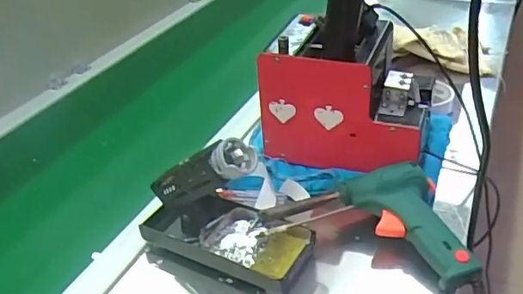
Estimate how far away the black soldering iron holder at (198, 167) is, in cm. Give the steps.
Edge pixels: (157, 196), (253, 147)
True size ≈ 9.9 cm
Apparent size = √((253 - 157)² + (196 - 147)²) = 108 px
Focal length ≈ 510 px
Depth = focal length × true size / apparent size = 510 × 9.9 / 108 = 46.8 cm
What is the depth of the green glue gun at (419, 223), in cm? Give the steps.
Edge pixels: (363, 173), (478, 275)
True size ≈ 14.4 cm
Apparent size = √((478 - 363)² + (275 - 173)²) = 154 px
Depth = focal length × true size / apparent size = 510 × 14.4 / 154 = 47.7 cm
